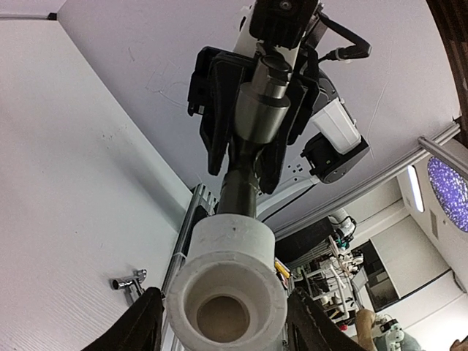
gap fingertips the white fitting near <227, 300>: 0.7 cm
